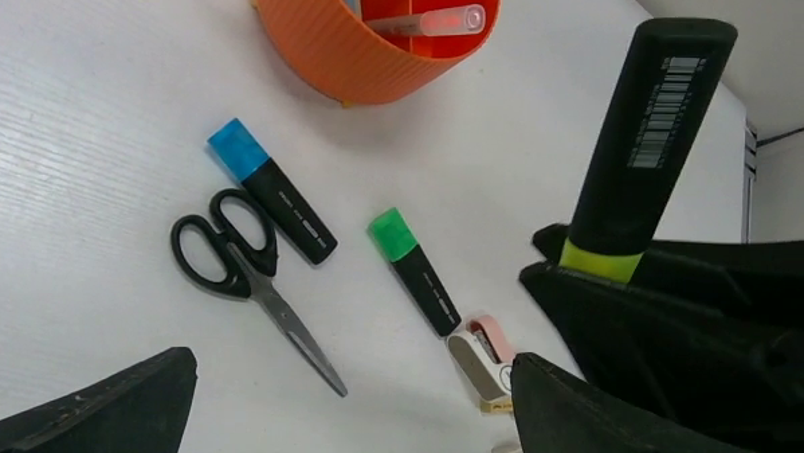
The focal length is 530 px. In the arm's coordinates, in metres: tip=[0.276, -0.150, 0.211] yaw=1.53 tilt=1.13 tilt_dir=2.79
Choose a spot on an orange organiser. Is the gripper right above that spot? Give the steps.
Orange organiser: pixel (361, 67)
Spot straight below the gripper: (178, 371)
Error right in the image ≈ 0.077 m
Error up in the image ≈ 0.180 m
Image right, in the arm's axes = (cos(yaw), sin(yaw)) = (cos(1.53), sin(1.53)) = (0.041, 0.999)
Image up, in the arm's axes = (-sin(yaw), cos(yaw)) = (-0.999, 0.041)
Move = error right × image right + error up × image up = 0.077 × (0.041, 0.999) + 0.180 × (-0.999, 0.041) = (-0.177, 0.084) m
Goal = tip + move = (0.276, -0.150) + (-0.177, 0.084) = (0.099, -0.066) m
Distance to move = √((-0.177)² + 0.084²) = 0.196 m
Lined up (within 0.02 m)? 0.196 ≥ 0.02, so no
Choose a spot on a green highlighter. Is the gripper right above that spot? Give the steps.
Green highlighter: pixel (391, 231)
Spot straight below the gripper: (178, 371)
Error right in the image ≈ 0.136 m
Error up in the image ≈ 0.101 m
Image right, in the arm's axes = (cos(yaw), sin(yaw)) = (cos(1.53), sin(1.53)) = (0.041, 0.999)
Image up, in the arm's axes = (-sin(yaw), cos(yaw)) = (-0.999, 0.041)
Move = error right × image right + error up × image up = 0.136 × (0.041, 0.999) + 0.101 × (-0.999, 0.041) = (-0.095, 0.140) m
Goal = tip + move = (0.276, -0.150) + (-0.095, 0.140) = (0.181, -0.010) m
Distance to move = √((-0.095)² + 0.140²) = 0.169 m
Lined up (within 0.02 m)? 0.169 ≥ 0.02, so no
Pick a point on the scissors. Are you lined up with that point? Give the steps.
Scissors: pixel (250, 269)
Spot straight below the gripper: (178, 371)
Error right in the image ≈ 0.038 m
Error up in the image ≈ 0.064 m
Image right, in the arm's axes = (cos(yaw), sin(yaw)) = (cos(1.53), sin(1.53)) = (0.041, 0.999)
Image up, in the arm's axes = (-sin(yaw), cos(yaw)) = (-0.999, 0.041)
Move = error right × image right + error up × image up = 0.038 × (0.041, 0.999) + 0.064 × (-0.999, 0.041) = (-0.062, 0.041) m
Goal = tip + move = (0.276, -0.150) + (-0.062, 0.041) = (0.214, -0.109) m
Distance to move = √((-0.062)² + 0.041²) = 0.074 m
Lined up (within 0.02 m)? 0.074 ≥ 0.02, so no
